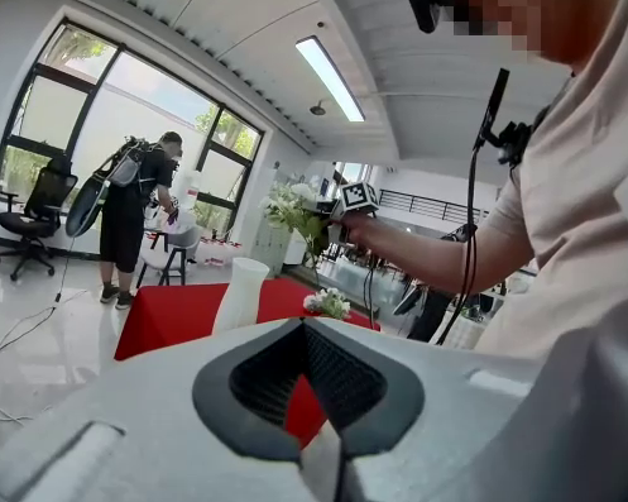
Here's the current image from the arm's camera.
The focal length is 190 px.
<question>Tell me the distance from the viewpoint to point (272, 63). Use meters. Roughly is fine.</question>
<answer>1.62 m</answer>
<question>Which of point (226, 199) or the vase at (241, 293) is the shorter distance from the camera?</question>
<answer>the vase at (241, 293)</answer>
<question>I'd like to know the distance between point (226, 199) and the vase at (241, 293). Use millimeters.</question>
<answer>3294 mm</answer>
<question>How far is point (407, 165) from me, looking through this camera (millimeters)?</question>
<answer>2930 mm</answer>
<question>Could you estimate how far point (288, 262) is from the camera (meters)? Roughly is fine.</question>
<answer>3.82 m</answer>
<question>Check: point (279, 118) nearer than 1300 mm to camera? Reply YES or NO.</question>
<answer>NO</answer>
